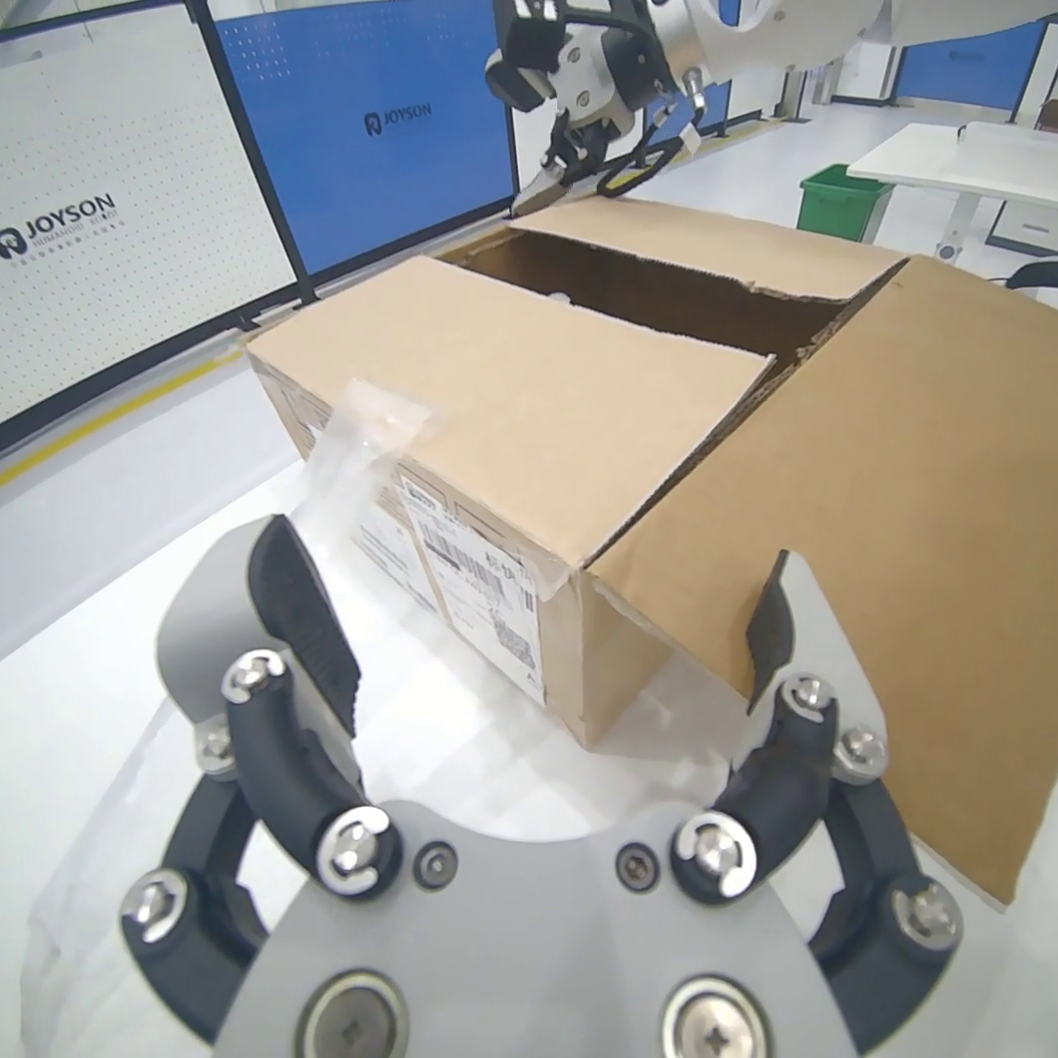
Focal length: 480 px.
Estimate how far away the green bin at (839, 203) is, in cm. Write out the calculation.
Real size ≈ 26.5 cm
Edge pixels: (802, 192), (883, 210)
Apparent size = √((883 − 802)² + (210 − 192)²) = 83 px
Distance = focal length × real size ÷ apparent size = 480 × 26.5 ÷ 83 = 153.3 cm
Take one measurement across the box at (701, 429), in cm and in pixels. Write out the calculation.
Real size ≈ 30.8 cm
Edge pixels: (586, 743), (776, 227)
Apparent size = √((776 − 586)² + (743 − 227)²) = 550 px
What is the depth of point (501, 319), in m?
0.23
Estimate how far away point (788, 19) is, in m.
0.26
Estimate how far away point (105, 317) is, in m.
1.72
